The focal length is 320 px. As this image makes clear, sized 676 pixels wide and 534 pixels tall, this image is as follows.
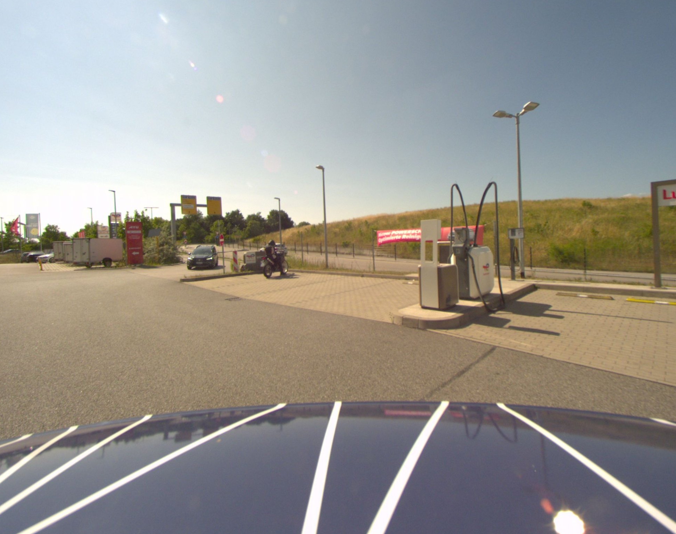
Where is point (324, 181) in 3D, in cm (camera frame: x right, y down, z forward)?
(-67, -422, 1525)

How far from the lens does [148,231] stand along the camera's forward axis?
106 feet

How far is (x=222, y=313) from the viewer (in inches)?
320

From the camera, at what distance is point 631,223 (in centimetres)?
2943

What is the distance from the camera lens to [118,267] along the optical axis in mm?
25067

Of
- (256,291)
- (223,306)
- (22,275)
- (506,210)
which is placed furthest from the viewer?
(506,210)

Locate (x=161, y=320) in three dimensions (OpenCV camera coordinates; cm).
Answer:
(-417, 123, 756)

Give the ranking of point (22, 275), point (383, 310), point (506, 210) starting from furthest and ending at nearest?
point (506, 210) → point (22, 275) → point (383, 310)

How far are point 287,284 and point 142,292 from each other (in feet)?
17.9

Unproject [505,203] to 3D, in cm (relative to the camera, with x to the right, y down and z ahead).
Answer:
(2727, -1033, 5083)

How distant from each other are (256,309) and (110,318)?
360 centimetres

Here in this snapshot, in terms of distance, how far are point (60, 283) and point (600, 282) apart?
26.1 m

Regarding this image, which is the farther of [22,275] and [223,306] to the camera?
[22,275]

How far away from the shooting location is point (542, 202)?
47596mm

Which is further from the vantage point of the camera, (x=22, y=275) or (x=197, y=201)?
(x=197, y=201)

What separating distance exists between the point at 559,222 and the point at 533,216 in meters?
3.99

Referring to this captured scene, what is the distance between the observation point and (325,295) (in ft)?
33.6

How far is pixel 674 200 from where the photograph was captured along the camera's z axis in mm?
6621

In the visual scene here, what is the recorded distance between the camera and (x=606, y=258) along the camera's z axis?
79.1 ft

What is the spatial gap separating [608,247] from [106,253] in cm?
4038

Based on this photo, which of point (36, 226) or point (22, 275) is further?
point (36, 226)

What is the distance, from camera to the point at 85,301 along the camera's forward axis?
10.5m

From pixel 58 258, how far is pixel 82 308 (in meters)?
33.4
